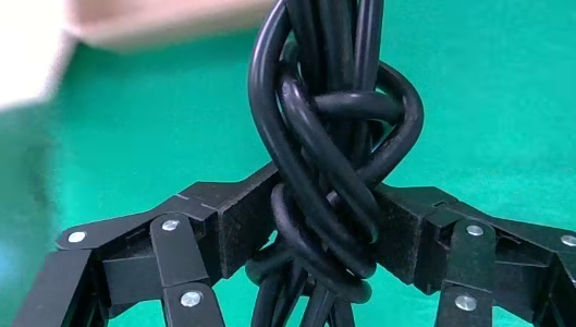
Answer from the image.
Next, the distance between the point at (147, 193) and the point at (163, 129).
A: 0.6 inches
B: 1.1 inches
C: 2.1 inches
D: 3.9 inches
C
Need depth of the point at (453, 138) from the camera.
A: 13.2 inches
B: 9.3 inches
A
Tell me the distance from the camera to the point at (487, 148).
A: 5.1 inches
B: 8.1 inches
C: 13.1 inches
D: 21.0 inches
C
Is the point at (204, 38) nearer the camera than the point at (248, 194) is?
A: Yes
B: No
B
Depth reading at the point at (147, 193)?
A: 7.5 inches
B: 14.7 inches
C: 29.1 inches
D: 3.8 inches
B
